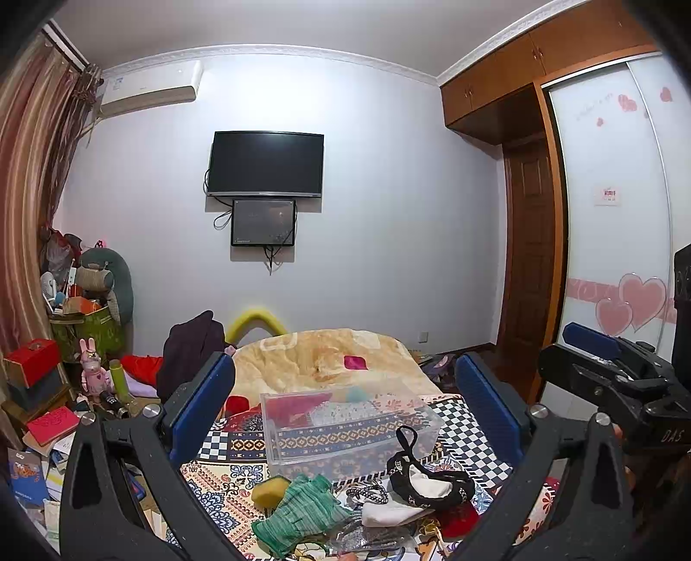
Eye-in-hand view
If I drew a straight line from the yellow blanket near (328, 358) to the yellow sponge near (268, 490), how long would it be? Approximately 27.7 inches.
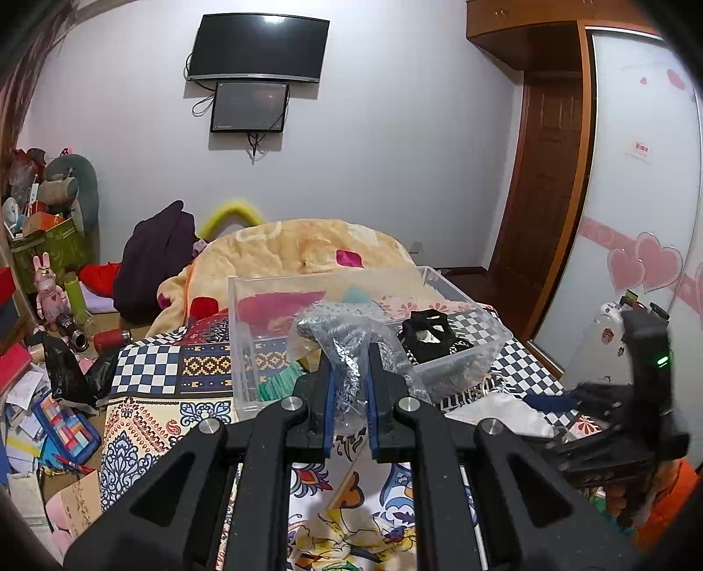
If I drew a straight line from pixel (359, 64) to pixel (333, 170), how long would it be? Approximately 28.3 inches.
